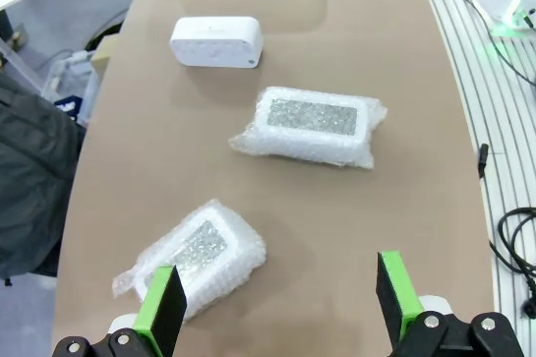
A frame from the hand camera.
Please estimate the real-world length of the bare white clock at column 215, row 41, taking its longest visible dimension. 141 mm
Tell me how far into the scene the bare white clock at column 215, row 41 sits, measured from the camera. 495 mm
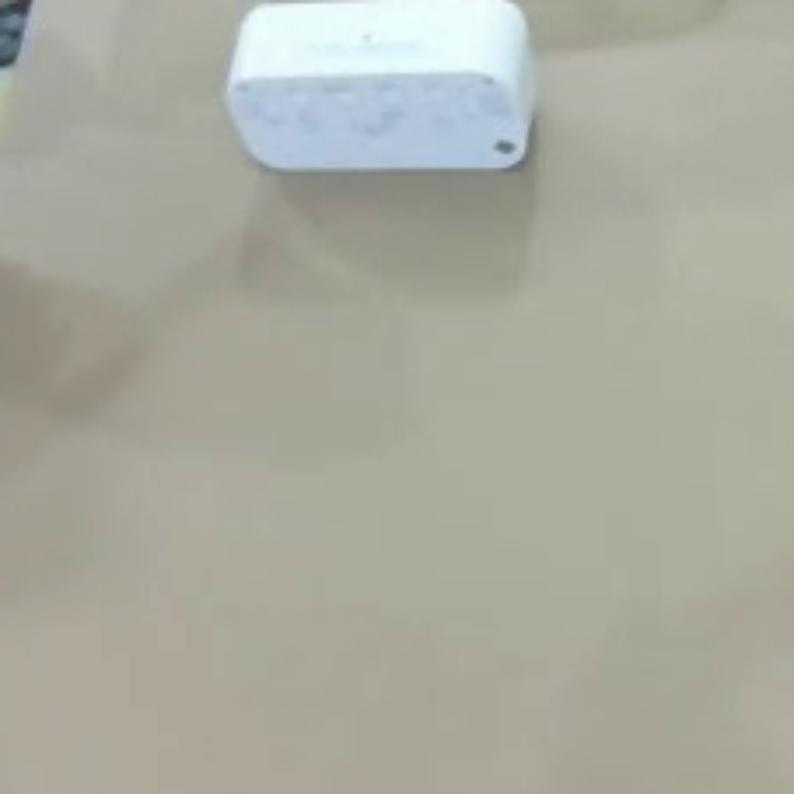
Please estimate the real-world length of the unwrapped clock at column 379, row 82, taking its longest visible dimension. 136 mm
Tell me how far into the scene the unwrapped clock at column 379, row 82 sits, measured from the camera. 537 mm
